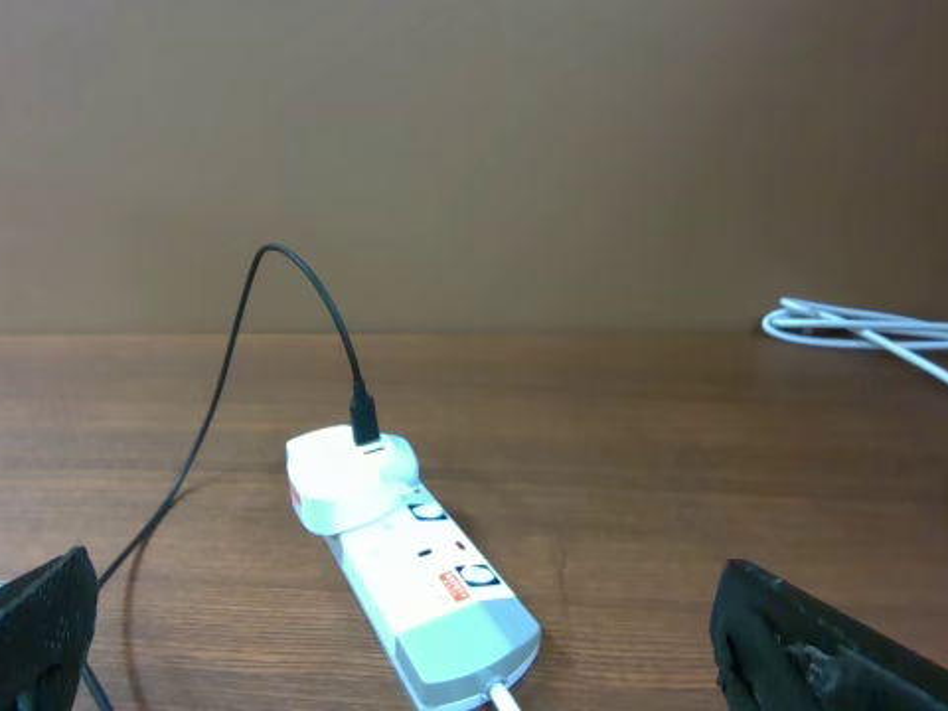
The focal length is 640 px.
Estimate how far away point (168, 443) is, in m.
0.47
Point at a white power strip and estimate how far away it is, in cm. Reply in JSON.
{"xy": [457, 629], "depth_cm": 28.6}
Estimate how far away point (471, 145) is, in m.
0.57
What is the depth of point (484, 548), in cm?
36.8
